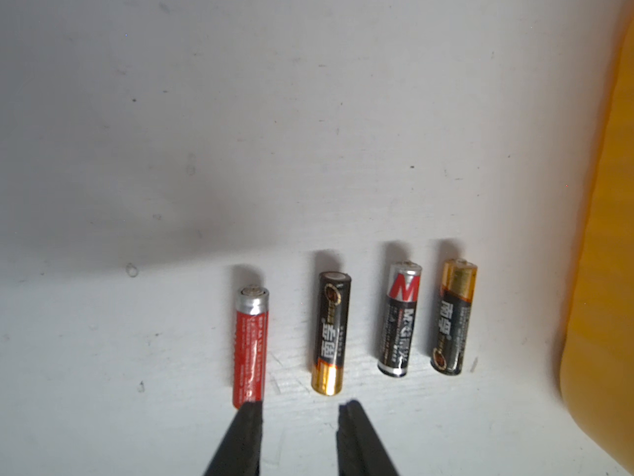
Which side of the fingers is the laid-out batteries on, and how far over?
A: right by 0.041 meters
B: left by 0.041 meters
A: right by 0.041 meters

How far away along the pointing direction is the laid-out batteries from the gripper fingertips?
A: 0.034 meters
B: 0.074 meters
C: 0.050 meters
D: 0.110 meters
C: 0.050 meters

